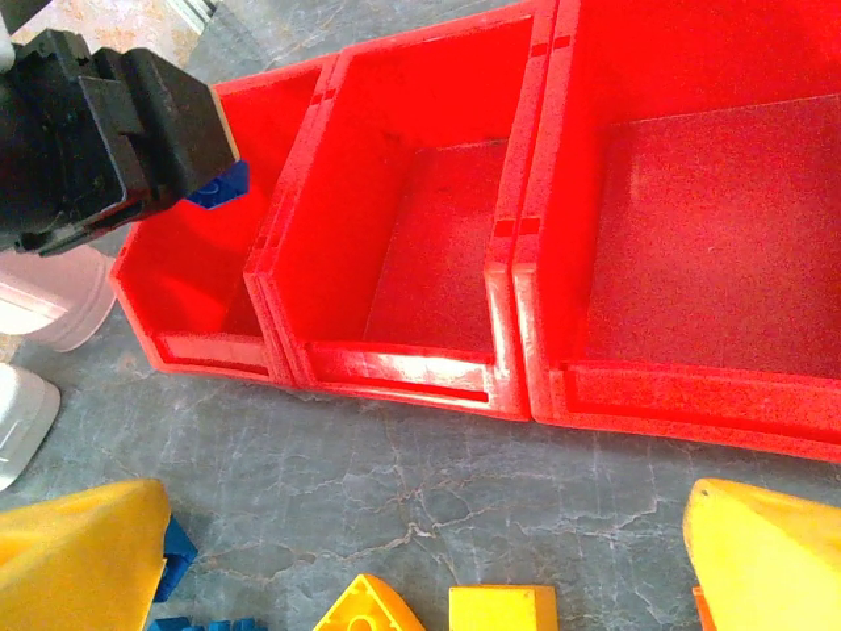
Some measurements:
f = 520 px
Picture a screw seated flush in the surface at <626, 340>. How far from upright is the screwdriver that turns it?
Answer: 1°
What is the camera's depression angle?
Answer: 53°
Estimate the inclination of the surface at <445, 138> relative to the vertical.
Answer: 1°
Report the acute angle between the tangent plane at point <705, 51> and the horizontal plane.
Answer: 88°
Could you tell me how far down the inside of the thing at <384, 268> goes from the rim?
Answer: 7.6 cm
